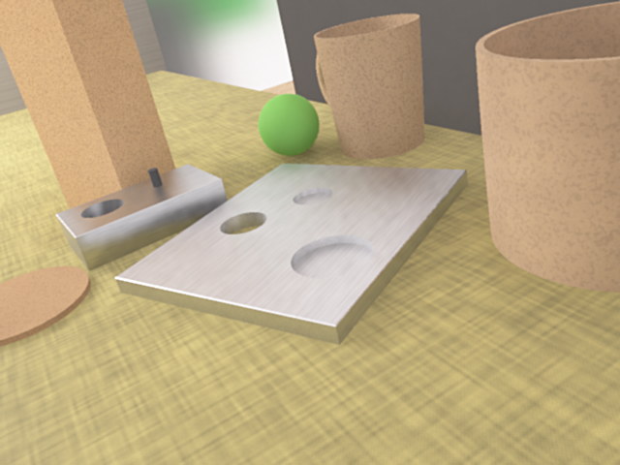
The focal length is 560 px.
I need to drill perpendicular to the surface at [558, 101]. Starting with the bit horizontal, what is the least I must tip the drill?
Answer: 1 deg
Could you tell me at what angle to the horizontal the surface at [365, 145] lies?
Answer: 86 deg
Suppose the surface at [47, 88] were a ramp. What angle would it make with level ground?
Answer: 90 deg
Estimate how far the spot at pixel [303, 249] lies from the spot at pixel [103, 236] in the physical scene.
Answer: 14.7 cm
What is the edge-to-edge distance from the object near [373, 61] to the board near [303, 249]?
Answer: 3.9 cm
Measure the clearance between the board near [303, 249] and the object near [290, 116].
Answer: 2.8 cm
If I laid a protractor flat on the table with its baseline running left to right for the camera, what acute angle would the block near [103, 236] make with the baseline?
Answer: 35 deg
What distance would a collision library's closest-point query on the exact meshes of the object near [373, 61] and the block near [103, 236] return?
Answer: 11.8 cm
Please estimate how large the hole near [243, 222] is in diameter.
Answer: 3.3 cm
